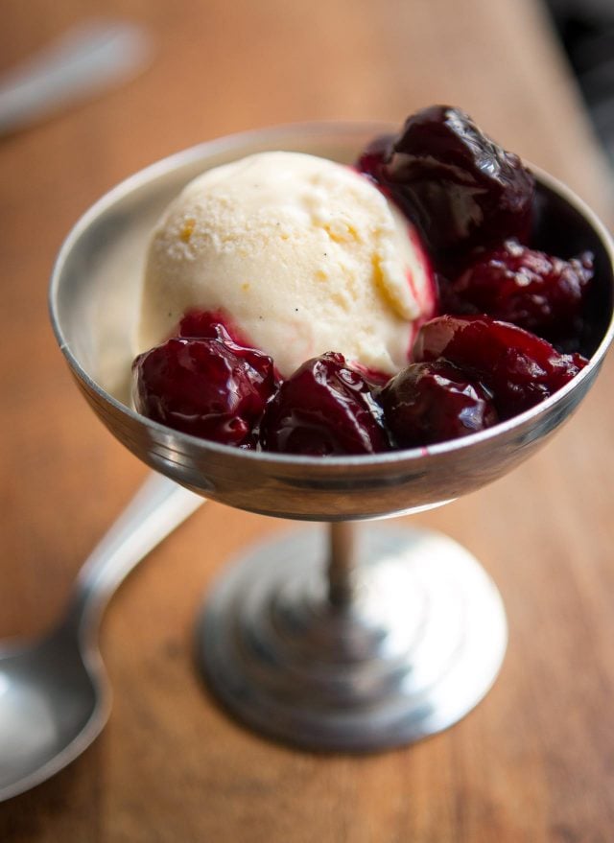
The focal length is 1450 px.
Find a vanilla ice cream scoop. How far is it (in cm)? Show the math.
Position in the image: (292, 264)
Edge pixels: (153, 238), (433, 290)
Size in the image = √((433 - 153)² + (290 - 238)²) = 285 px
Actual size ≈ 4.9 cm
Depth = focal length · actual size / size in the image = 1450 · 4.9 / 285 = 24.9 cm
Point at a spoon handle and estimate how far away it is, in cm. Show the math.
Position in the image: (129, 546)
Edge pixels: (67, 624), (177, 484)
Size in the image = √((177 - 67)² + (624 - 484)²) = 178 px
Actual size ≈ 3.6 cm
Depth = focal length · actual size / size in the image = 1450 · 3.6 / 178 = 29.3 cm
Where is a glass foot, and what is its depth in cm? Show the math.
Position in the image: (356, 641)
Edge pixels: (198, 652), (506, 629)
Size in the image = √((506 - 198)² + (652 - 629)²) = 309 px
Actual size ≈ 6.0 cm
Depth = focal length · actual size / size in the image = 1450 · 6.0 / 309 = 28.2 cm
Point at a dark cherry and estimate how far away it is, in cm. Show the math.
Position in the image: (454, 182)
Edge pixels: (381, 138), (525, 238)
Size in the image = √((525 - 381)² + (238 - 138)²) = 175 px
Actual size ≈ 3.0 cm
Depth = focal length · actual size / size in the image = 1450 · 3.0 / 175 = 24.9 cm
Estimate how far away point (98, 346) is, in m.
0.260
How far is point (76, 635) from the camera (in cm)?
27.4
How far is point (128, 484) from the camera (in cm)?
30.6
